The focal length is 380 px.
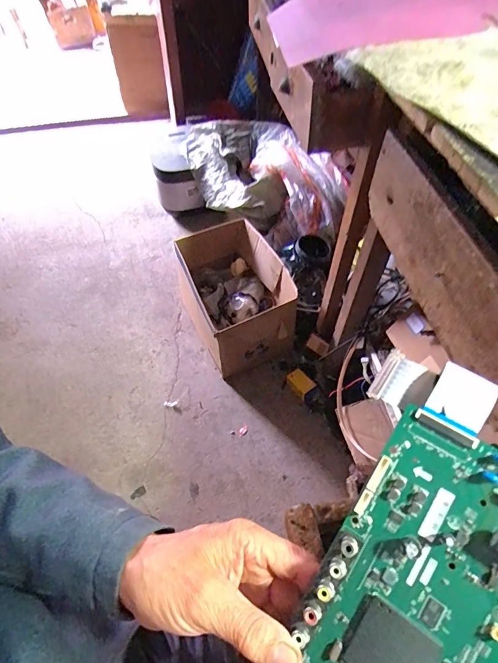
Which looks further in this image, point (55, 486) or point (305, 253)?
point (305, 253)

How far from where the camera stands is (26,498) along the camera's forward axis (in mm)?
290

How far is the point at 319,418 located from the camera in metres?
1.08

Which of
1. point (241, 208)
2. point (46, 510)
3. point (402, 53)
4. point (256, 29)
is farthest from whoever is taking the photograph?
point (241, 208)

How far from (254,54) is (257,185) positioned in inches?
34.54

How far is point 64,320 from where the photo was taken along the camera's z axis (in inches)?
48.21

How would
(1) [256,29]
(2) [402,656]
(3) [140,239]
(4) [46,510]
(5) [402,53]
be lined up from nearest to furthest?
(2) [402,656] → (4) [46,510] → (5) [402,53] → (1) [256,29] → (3) [140,239]

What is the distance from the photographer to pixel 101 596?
25.3 cm

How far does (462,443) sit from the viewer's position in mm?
235

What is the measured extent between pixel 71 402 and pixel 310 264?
83.0 centimetres

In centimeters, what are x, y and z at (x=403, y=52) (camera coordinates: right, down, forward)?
(20.4, -36.7, 50.4)

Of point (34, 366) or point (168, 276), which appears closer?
point (34, 366)

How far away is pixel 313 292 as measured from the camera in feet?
4.08

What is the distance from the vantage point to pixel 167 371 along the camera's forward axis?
3.822 ft

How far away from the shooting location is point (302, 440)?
1065 mm

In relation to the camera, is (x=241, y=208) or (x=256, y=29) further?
(x=241, y=208)

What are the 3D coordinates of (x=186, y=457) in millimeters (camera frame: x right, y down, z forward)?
(-167, 334, 1017)

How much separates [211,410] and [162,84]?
1.92 m

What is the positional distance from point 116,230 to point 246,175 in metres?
0.55

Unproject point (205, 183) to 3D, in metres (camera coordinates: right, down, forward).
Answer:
(-0.157, -0.536, 1.387)

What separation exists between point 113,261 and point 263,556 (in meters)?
1.35

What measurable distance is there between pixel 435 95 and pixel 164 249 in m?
1.16

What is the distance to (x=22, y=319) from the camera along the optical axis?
120.6cm
